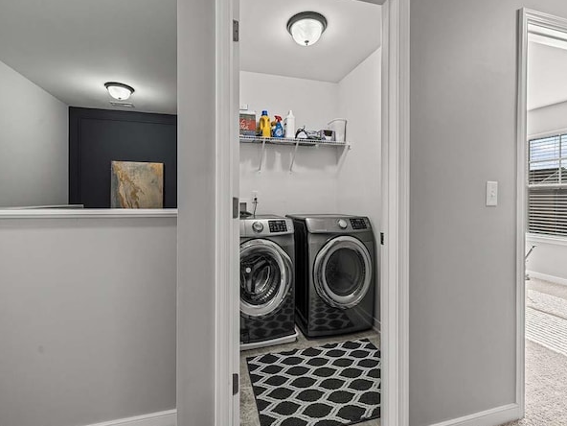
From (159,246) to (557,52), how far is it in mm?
3853

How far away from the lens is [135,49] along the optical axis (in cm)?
192

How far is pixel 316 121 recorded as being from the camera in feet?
11.2

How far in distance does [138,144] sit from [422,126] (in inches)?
66.8

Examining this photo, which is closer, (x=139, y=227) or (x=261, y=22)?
(x=139, y=227)

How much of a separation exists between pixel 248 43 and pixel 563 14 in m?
2.09

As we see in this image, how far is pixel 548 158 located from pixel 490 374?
446 centimetres

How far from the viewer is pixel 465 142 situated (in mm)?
1550

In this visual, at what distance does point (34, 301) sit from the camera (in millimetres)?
1411

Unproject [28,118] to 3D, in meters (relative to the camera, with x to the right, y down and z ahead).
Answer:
(-1.72, -0.63, 2.05)

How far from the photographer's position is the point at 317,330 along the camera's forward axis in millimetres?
2584

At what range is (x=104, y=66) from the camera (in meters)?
1.99

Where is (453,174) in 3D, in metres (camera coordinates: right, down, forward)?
(0.85, -0.19, 1.54)

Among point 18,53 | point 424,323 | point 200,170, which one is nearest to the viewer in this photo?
point 200,170

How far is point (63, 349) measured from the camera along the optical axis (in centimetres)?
144

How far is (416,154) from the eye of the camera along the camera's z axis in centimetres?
146

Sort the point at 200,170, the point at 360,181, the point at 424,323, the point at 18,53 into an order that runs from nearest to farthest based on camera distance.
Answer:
the point at 200,170 → the point at 424,323 → the point at 18,53 → the point at 360,181

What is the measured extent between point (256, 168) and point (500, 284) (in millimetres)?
2289

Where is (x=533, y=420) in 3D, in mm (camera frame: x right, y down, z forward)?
(1331, 1102, 1657)

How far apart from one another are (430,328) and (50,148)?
257 centimetres

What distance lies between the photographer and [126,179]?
1963 mm

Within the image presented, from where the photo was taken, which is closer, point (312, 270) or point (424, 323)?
point (424, 323)

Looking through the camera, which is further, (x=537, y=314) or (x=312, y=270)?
(x=537, y=314)
